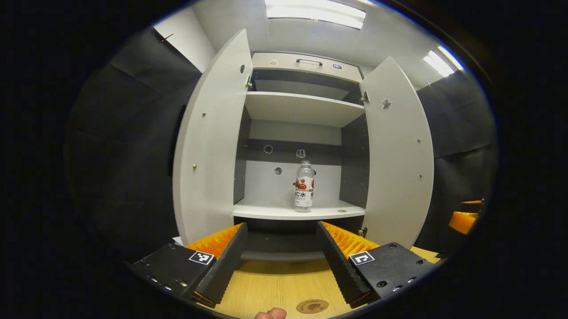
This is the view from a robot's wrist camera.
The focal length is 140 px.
Operator: closer one? the bottle near x=304, y=186 / point x=342, y=239
Robot: point x=342, y=239
Operator: closer one? point x=370, y=166 / point x=294, y=240
Robot: point x=370, y=166
Operator: closer one? the cabinet near x=306, y=66 / point x=286, y=146
Robot: the cabinet near x=306, y=66
